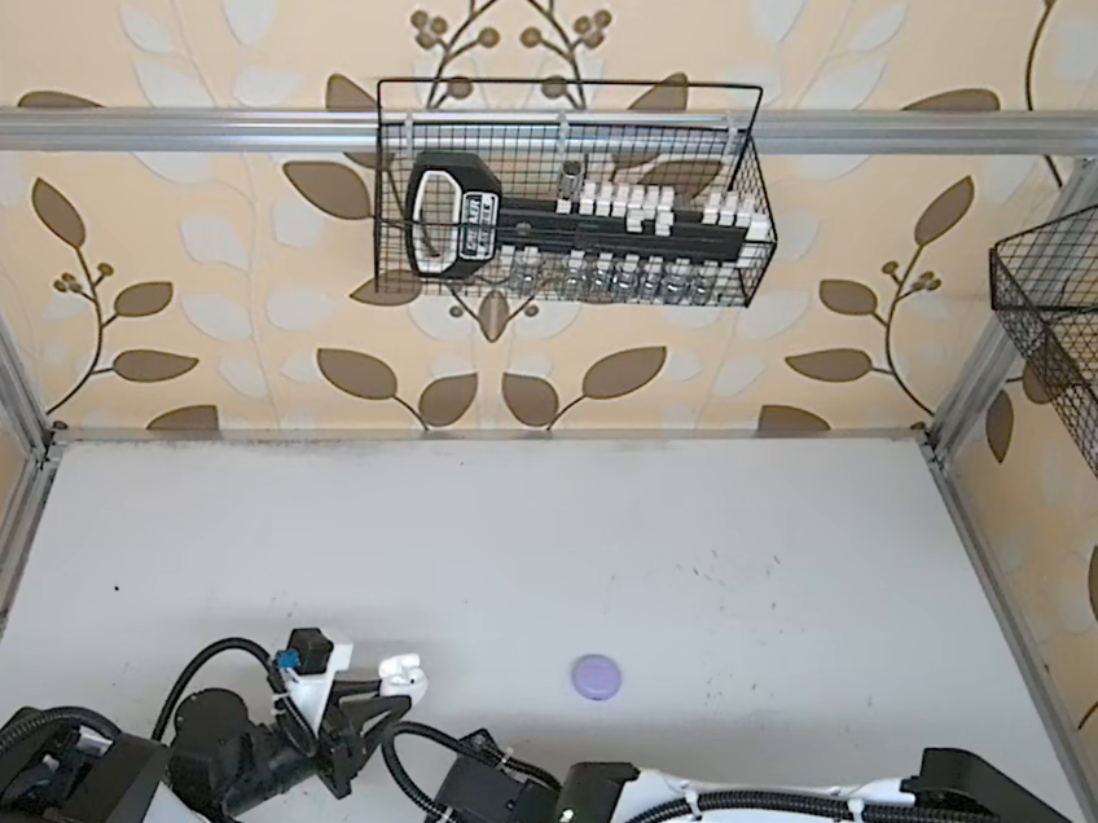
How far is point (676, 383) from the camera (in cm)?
118.6
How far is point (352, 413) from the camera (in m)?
1.235
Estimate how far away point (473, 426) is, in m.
1.261
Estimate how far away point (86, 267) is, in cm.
107.7
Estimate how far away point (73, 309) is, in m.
1.119
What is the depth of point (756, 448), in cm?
121.8
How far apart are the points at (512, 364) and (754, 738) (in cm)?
52.0
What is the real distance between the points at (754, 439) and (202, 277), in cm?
72.1
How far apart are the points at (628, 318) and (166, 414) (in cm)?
59.9
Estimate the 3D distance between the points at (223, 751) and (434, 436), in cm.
62.4
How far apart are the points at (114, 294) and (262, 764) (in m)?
0.609
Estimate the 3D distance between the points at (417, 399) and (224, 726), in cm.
61.0
